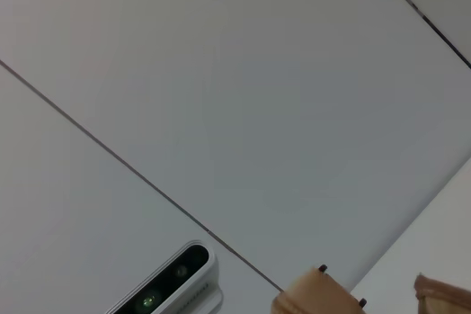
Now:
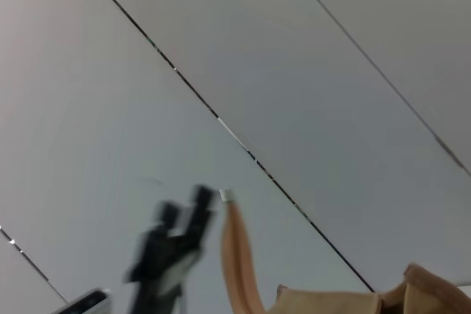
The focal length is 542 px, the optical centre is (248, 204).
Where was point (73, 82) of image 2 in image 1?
out of view
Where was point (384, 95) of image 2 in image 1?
out of view
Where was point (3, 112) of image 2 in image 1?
out of view
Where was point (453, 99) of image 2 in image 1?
out of view
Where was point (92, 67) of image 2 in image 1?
out of view
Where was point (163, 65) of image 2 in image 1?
out of view
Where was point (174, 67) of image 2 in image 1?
out of view
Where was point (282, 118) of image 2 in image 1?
out of view
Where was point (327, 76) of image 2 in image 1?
out of view
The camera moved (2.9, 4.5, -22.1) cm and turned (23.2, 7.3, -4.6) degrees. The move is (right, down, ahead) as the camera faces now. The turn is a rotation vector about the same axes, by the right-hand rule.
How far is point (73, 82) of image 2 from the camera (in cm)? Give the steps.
In image 1: out of view, so can't triangulate
Depth ≈ 90.8 cm
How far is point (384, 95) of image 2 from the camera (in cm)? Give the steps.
In image 1: out of view, so can't triangulate
Depth ≈ 74.3 cm
